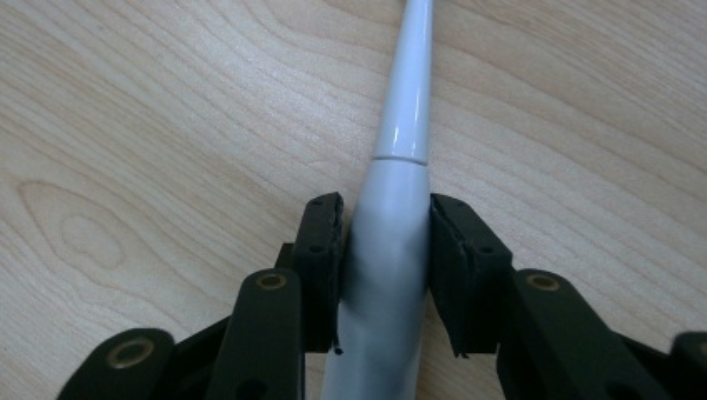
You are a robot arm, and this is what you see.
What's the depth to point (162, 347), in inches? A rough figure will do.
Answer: Depth: 2 in.
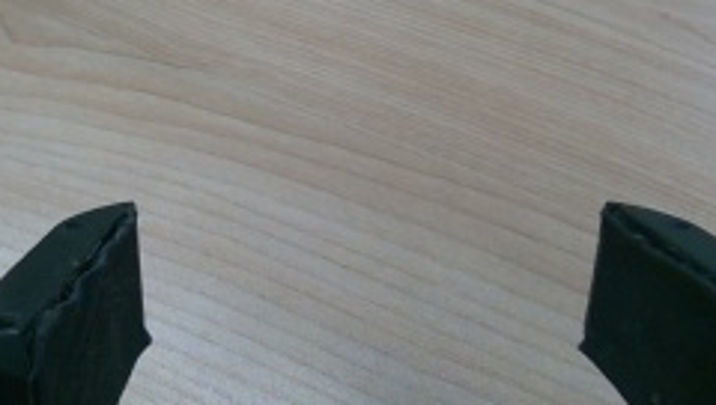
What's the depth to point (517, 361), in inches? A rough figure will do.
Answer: Depth: 6 in.
